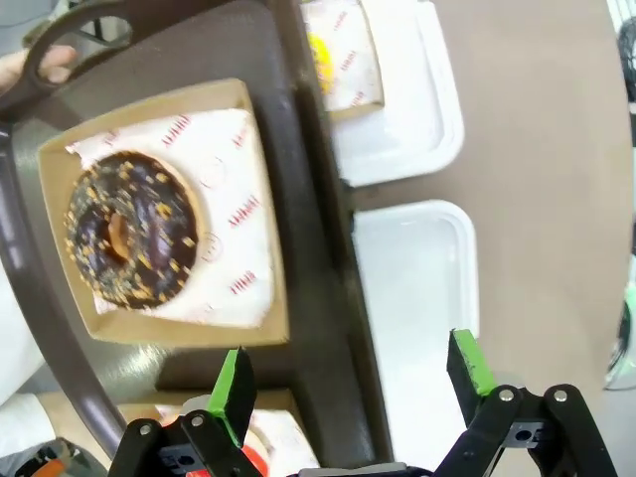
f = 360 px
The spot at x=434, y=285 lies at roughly 16 in from the camera.
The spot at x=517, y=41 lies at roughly 13 in from the camera.
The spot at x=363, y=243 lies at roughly 16 in from the camera.
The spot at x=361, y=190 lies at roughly 15 in from the camera.
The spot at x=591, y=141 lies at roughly 14 in from the camera.
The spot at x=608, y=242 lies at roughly 15 in from the camera.
